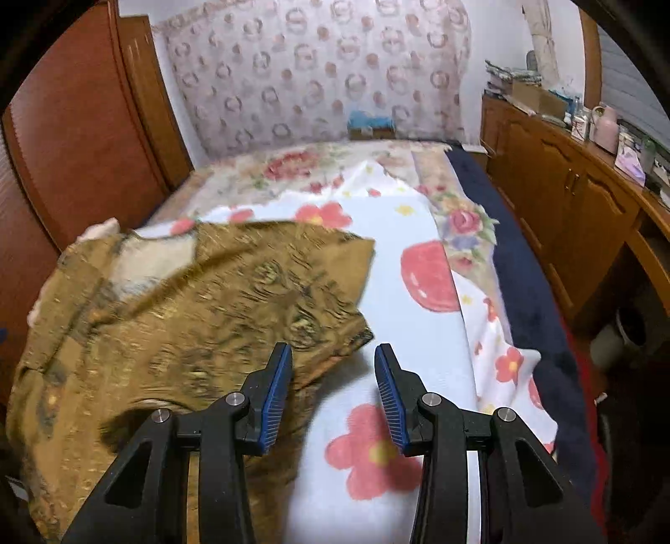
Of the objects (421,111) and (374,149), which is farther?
(421,111)

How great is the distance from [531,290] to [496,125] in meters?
1.462

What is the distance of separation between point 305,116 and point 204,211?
120.7cm

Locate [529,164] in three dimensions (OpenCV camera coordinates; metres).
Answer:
(1.041, -0.649, 0.992)

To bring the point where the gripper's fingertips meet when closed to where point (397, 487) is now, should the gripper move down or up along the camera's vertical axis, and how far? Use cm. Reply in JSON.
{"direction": "down", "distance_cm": 6.0}

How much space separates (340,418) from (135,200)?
4.197ft

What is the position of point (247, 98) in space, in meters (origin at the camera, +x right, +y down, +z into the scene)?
(-0.644, -1.370, 1.470)

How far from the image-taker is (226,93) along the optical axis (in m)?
1.421

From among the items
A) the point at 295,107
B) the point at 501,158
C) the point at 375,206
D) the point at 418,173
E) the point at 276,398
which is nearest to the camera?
the point at 276,398

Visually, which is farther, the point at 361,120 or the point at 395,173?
the point at 361,120

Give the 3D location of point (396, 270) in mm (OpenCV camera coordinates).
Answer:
(45, -11, 188)

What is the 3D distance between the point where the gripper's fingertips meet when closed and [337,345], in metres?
0.006

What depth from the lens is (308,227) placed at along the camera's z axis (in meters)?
0.213

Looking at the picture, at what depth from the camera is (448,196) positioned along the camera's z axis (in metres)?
0.731

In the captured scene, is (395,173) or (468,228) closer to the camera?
(468,228)

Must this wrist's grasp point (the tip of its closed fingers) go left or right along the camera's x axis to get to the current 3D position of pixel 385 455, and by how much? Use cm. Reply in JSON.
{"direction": "right", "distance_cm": 2.3}

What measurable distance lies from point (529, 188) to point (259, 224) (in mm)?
1470

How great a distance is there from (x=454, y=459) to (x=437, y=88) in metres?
1.974

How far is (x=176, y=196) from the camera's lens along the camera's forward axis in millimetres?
961

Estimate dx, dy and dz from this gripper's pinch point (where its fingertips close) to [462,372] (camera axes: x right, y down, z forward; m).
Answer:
(0.071, 0.013, 0.001)

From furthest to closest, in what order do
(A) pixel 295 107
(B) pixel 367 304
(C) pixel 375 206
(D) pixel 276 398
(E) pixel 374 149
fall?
(A) pixel 295 107, (E) pixel 374 149, (C) pixel 375 206, (B) pixel 367 304, (D) pixel 276 398

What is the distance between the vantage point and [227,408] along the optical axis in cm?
7.2

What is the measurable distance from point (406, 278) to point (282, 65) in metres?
1.909

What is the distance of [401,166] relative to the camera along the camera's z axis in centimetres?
89.9

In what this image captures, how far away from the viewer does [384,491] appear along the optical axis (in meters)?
0.094

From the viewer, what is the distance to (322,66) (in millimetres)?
1289

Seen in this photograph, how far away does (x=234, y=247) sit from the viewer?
205 mm
